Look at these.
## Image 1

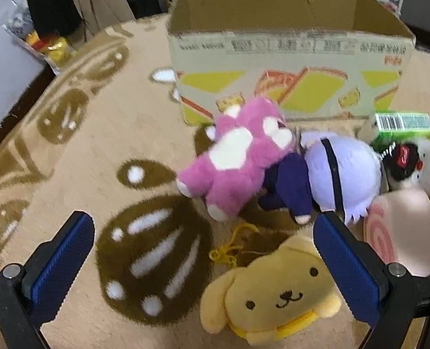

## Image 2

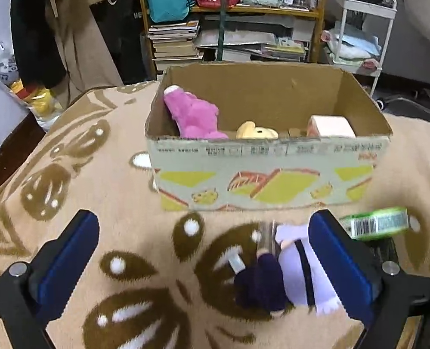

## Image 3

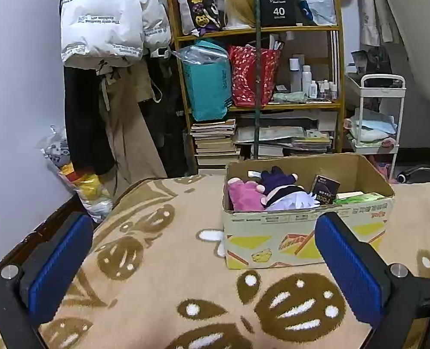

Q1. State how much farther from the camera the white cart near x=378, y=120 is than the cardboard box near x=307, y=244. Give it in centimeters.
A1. 59.7 cm.

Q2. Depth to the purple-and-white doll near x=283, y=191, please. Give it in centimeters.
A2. 38.2 cm.

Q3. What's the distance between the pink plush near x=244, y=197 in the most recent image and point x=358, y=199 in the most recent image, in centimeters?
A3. 17.0 cm.

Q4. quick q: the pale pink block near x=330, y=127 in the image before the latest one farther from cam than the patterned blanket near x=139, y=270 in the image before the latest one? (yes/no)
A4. Yes.

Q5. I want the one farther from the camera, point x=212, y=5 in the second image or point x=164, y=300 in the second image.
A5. Point x=212, y=5 in the second image.

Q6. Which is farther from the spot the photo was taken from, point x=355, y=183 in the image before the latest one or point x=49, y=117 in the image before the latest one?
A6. Point x=49, y=117 in the image before the latest one.

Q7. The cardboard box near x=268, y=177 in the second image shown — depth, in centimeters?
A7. 25.4 cm.

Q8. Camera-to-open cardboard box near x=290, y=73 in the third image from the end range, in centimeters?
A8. 22.2 cm.

